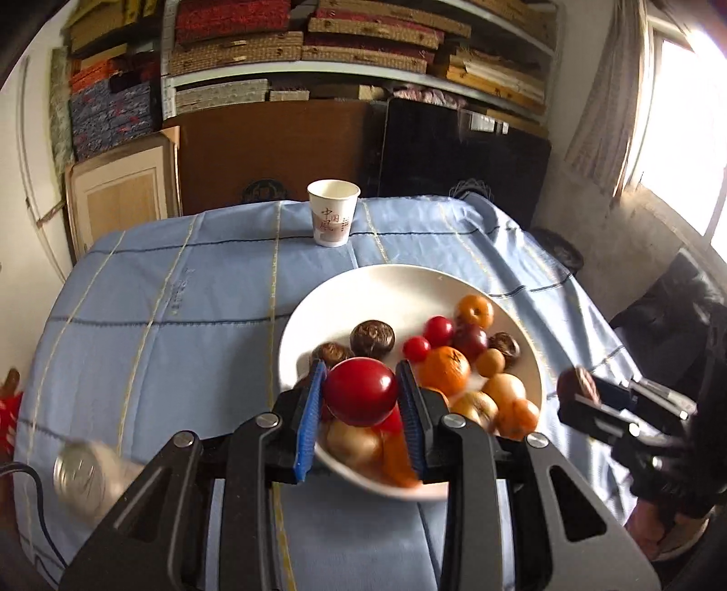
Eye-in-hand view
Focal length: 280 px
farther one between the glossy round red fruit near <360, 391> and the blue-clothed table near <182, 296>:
The blue-clothed table.
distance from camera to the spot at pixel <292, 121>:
93.2 centimetres.
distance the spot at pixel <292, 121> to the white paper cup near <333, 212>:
85.6 centimetres.
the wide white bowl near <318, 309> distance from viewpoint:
27.6 centimetres.
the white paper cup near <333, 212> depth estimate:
36.3 centimetres.
